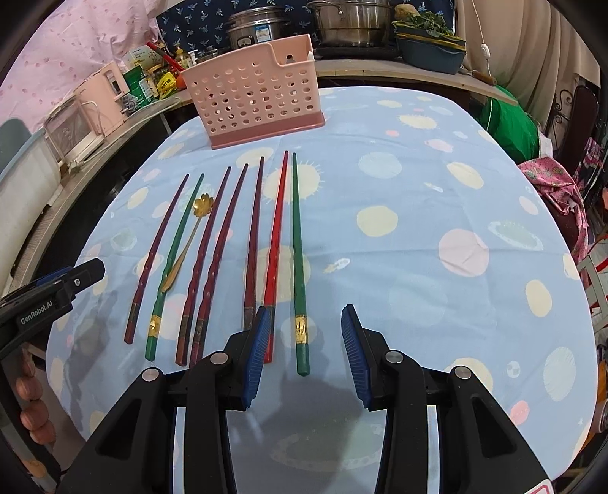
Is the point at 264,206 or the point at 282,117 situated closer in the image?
the point at 264,206

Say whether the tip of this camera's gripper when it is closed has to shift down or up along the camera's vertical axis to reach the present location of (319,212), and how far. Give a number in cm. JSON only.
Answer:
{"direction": "up", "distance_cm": 7.4}

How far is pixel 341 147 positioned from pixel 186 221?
20.2cm

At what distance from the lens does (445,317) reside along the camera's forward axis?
136 millimetres

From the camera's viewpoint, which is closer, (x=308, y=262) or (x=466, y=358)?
(x=466, y=358)

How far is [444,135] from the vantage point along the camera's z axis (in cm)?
26.5

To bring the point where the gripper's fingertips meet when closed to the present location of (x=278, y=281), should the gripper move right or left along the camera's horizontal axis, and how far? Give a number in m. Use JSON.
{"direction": "left", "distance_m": 0.022}

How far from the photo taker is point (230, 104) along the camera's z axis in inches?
10.74

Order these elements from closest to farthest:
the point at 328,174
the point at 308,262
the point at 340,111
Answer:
the point at 308,262, the point at 328,174, the point at 340,111

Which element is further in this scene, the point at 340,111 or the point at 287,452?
the point at 340,111

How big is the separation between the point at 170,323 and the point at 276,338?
0.312ft

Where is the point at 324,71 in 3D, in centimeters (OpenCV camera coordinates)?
(4.8, -46.4, 46.1)

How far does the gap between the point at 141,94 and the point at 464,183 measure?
3.313ft

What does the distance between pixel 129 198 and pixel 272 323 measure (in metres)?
0.345

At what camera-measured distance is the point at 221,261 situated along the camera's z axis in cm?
19.6

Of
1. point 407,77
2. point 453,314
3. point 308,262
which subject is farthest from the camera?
point 407,77

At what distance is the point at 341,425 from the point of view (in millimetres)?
111

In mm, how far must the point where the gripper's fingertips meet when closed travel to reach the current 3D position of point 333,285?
44

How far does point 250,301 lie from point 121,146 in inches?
21.33

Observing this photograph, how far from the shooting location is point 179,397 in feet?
0.207

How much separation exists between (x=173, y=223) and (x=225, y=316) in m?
0.145

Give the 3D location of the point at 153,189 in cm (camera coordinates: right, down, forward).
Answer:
(-23.8, -10.4, 30.2)

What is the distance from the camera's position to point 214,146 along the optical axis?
13.05 inches

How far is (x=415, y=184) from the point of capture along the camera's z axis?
0.210m

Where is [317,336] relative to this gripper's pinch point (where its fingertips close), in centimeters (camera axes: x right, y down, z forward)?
(0.7, 1.6, 1.8)

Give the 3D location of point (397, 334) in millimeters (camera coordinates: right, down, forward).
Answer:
(59, 51, 137)

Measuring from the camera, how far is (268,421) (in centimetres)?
11.8
